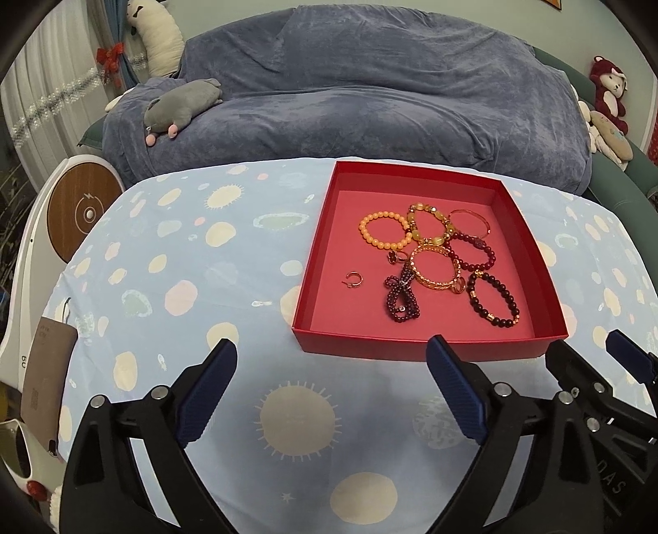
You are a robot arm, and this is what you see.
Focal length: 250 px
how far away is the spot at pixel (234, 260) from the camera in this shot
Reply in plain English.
It's about 284 millimeters away.

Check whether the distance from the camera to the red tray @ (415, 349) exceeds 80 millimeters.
Yes

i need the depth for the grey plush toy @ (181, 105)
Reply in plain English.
Estimated at 756 millimeters.

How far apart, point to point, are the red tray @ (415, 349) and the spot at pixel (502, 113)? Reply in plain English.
Best guess: 1121 millimeters.

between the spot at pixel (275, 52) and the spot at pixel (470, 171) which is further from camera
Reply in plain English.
Looks like the spot at pixel (275, 52).

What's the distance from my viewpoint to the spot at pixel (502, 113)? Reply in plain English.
733 millimeters from the camera.

